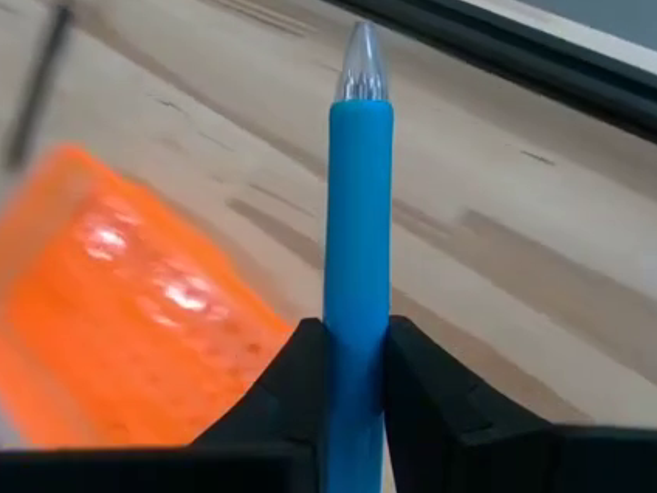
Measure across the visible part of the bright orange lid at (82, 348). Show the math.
Actual size ≈ 15.7 cm
Endpoints: (17, 427), (187, 224)
Size in the image = √((187 - 17)² + (427 - 224)²) = 265 px
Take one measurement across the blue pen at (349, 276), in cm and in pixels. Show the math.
Actual size ≈ 1.2 cm
Endpoints: (324, 276), (388, 277)
Size in the image = √((388 - 324)² + (277 - 276)²) = 64 px
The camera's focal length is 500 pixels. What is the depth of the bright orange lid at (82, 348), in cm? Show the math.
Distance = focal length · actual size / size in the image = 500 · 15.7 / 265 = 29.6 cm
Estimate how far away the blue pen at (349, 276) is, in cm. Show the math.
Distance = focal length · actual size / size in the image = 500 · 1.2 / 64 = 9.4 cm
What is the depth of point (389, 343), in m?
0.089
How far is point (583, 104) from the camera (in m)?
0.248
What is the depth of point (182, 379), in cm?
27.4
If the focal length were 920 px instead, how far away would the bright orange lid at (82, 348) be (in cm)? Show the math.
Distance = focal length · actual size / size in the image = 920 · 15.7 / 265 = 54.5 cm
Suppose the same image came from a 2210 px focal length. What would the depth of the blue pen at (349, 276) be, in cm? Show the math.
Distance = focal length · actual size / size in the image = 2210 · 1.2 / 64 = 41.4 cm
